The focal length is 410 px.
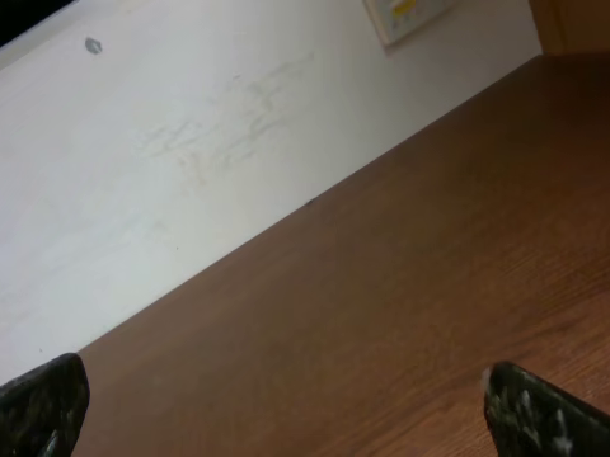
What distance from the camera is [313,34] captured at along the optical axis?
568 millimetres

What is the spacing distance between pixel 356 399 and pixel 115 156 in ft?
1.46

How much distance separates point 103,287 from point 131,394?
206 millimetres

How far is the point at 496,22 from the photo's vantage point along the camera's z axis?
635 millimetres

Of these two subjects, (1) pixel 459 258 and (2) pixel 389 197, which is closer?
(1) pixel 459 258

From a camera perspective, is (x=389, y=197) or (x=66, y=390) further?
(x=389, y=197)

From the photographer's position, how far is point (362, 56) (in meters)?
0.60

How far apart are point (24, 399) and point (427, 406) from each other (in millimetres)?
259

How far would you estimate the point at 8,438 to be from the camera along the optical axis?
6.7 centimetres

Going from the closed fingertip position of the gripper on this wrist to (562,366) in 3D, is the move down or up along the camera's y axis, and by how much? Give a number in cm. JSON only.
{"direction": "down", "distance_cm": 5.0}

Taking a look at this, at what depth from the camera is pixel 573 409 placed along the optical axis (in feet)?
0.23

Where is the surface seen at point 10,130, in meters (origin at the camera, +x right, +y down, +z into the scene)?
(-0.375, -0.126, 0.507)

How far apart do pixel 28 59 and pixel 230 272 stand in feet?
1.21

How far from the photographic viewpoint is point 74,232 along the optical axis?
1.864 feet

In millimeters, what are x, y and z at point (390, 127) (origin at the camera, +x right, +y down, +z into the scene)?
(133, -157, 645)

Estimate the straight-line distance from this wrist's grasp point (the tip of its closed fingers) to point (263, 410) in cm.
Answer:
27.6

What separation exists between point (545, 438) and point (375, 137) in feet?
1.97

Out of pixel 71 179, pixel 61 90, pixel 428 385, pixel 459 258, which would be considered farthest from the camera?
pixel 71 179

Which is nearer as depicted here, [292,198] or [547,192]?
[547,192]

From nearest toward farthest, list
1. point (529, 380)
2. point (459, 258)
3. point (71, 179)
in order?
point (529, 380)
point (459, 258)
point (71, 179)

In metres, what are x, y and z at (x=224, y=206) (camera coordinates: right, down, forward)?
(-0.121, -0.033, 0.615)

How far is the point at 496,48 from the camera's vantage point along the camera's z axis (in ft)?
2.13

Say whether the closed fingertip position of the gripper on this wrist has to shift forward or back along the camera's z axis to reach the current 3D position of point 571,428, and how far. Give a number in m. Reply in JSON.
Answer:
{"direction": "back", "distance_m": 0.025}

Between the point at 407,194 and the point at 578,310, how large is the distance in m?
0.26

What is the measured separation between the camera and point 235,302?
51.1 centimetres

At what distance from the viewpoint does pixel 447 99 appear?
2.151 feet

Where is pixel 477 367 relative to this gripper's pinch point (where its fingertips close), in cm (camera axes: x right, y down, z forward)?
(12.0, 5.9, 18.7)
